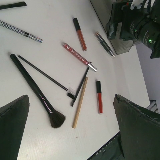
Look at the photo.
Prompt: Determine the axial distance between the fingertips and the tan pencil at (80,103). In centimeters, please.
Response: roughly 12.2 cm

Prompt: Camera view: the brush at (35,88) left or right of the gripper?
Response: left

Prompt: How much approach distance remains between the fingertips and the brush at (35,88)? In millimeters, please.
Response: roughly 102 mm

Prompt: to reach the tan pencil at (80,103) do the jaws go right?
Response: yes

